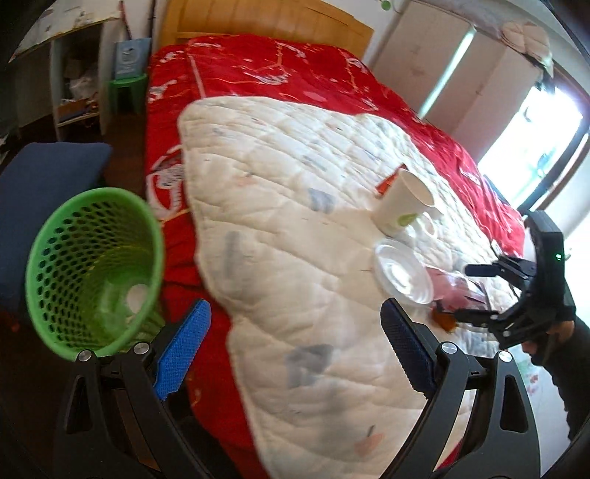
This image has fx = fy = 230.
I'd like the distance from the camera to the spot at pixel (425,401). Give it in m. Reply in plain English.
Answer:
Close to 0.162 metres.
Farther one, the spot at pixel (317,252) or the spot at pixel (448,104)? Reply in plain English.
Answer:
The spot at pixel (448,104) lies farther out.
Say how far the spot at pixel (321,78) is from the spot at pixel (273,216). Give it in m. Reply in plain English.
Answer:
My estimate is 1.195 metres.
